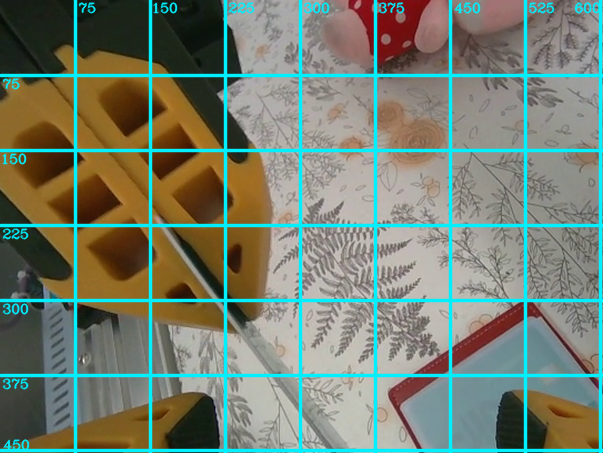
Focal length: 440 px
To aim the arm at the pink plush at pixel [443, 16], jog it 64 millimeters to the right and 87 millimeters up.
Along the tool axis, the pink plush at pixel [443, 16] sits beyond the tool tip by 294 millimeters.
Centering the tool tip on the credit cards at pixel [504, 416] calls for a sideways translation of 31 millimeters to the right.
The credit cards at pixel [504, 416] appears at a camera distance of 91 millimeters.
